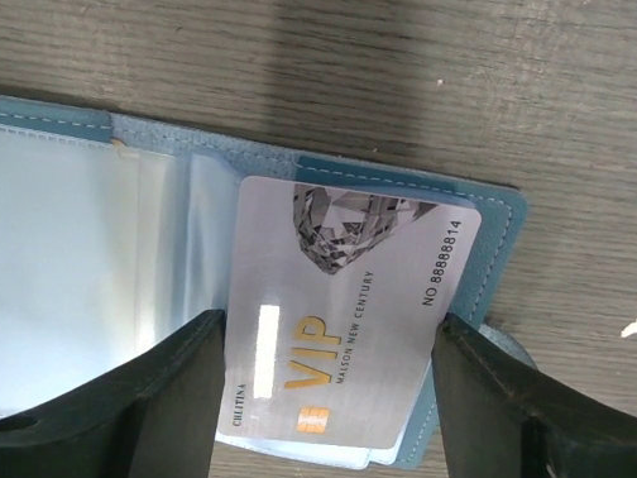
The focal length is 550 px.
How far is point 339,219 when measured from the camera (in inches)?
4.90

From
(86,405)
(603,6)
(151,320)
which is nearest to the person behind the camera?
(86,405)

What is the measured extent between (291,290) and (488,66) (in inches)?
2.69

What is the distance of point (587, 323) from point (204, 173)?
0.115 m

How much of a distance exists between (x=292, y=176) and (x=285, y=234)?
0.013 meters

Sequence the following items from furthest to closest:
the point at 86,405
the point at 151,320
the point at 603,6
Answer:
the point at 151,320 > the point at 603,6 > the point at 86,405

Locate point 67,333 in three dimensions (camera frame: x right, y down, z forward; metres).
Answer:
(-0.069, 0.026, 0.153)

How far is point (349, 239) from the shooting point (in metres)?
0.127

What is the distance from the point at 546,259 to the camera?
0.473ft

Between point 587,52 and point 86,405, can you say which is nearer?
point 86,405

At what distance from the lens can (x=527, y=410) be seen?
0.257 feet

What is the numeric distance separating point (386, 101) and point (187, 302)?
2.87 inches

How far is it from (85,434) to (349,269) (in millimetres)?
76

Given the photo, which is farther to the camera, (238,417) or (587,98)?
(238,417)

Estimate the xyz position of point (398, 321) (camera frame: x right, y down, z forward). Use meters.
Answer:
(0.021, 0.021, 0.140)

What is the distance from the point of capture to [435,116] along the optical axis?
12.4 centimetres

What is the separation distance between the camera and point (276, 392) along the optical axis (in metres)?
0.152

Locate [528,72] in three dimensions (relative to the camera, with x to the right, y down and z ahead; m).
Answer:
(0.046, -0.036, 0.118)

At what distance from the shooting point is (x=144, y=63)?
0.394ft

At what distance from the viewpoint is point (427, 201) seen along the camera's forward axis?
0.403 feet

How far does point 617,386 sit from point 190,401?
0.136 metres

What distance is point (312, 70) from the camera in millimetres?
120

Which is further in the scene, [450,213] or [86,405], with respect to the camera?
[450,213]
